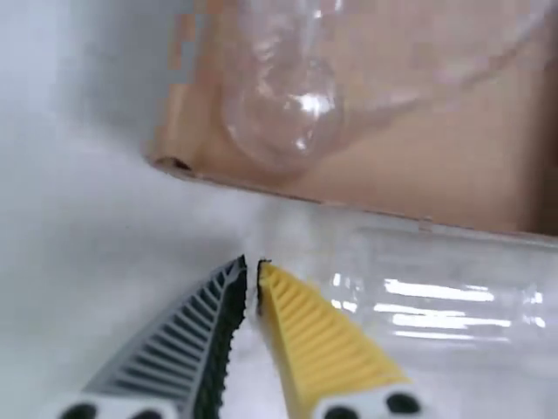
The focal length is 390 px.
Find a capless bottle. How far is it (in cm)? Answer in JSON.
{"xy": [436, 297], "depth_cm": 15.9}
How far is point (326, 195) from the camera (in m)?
0.157
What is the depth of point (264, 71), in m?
0.154
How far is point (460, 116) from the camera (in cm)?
16.6
